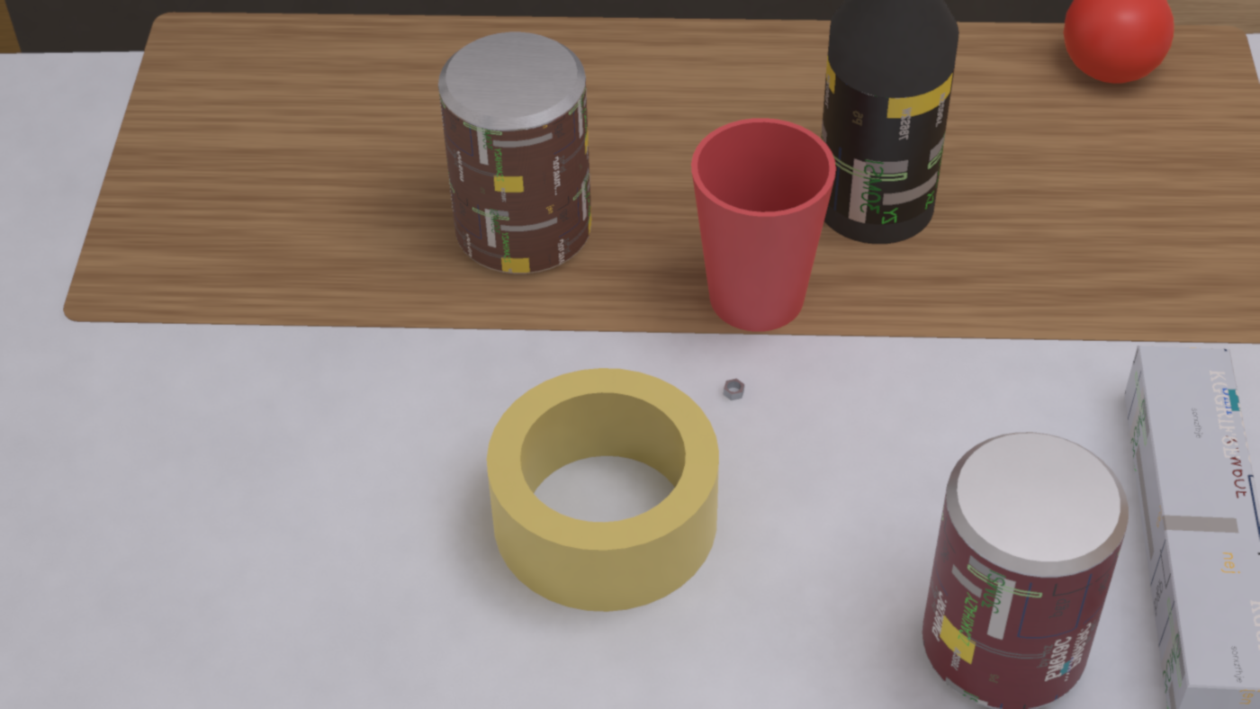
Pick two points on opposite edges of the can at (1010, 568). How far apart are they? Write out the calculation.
True size ≈ 7.2 cm
Opposite edges: (936, 547), (1106, 595)
Apparent size = √((1106 - 936)² + (595 - 547)²) = 177 px
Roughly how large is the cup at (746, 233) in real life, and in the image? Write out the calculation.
True size ≈ 10.7 cm
Opposite edges: (725, 321), (775, 119)
Apparent size = √((775 - 725)² + (321 - 119)²) = 208 px
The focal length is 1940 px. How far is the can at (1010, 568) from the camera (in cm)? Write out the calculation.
Distance = focal length × true size / apparent size = 1940 × 7.2 / 177 = 78.9 cm
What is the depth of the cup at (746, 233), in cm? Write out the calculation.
Distance = focal length × true size / apparent size = 1940 × 10.7 / 208 = 99.8 cm
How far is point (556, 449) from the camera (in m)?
0.934
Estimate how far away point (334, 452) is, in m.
0.955
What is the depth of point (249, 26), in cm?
117.4
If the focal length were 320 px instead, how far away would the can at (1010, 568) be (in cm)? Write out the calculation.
Distance = focal length × true size / apparent size = 320 × 7.2 / 177 = 13.0 cm
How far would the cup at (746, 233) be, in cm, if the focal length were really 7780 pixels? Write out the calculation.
Distance = focal length × true size / apparent size = 7780 × 10.7 / 208 = 400.2 cm
